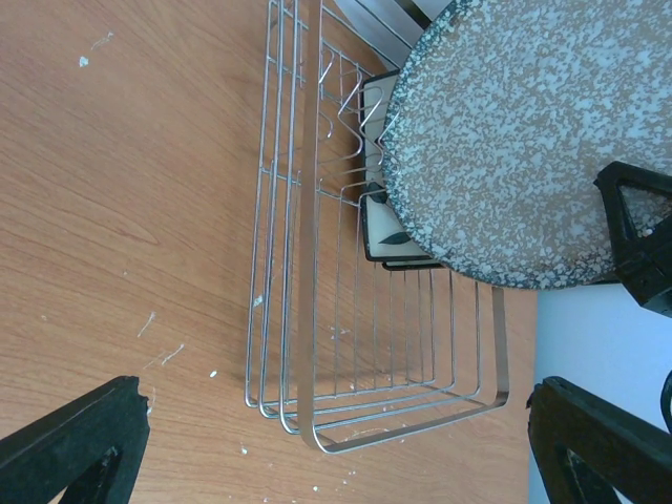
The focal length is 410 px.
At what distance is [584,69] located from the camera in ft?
0.995

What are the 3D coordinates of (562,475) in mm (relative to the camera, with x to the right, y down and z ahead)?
(46, 44, 81)

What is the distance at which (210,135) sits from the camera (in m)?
0.348

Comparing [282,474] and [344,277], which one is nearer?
[282,474]

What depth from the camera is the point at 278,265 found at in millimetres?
385

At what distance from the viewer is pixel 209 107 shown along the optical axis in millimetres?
349

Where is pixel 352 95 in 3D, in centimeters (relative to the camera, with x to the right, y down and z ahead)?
(2.3, -18.5, 47.9)

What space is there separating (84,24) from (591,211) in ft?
1.254

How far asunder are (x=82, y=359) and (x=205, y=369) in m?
0.088

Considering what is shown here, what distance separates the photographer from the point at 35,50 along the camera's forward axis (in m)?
0.260

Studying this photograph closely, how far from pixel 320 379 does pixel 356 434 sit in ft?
0.266

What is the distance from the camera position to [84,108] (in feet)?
0.911

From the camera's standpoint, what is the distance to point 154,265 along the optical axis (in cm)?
30.0

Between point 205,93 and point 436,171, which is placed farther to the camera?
point 436,171

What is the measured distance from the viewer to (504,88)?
0.342 m

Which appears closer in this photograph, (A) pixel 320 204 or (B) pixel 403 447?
(A) pixel 320 204

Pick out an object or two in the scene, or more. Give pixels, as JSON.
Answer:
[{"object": "rack", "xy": [315, 264]}]

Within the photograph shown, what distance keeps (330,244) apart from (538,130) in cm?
22.0
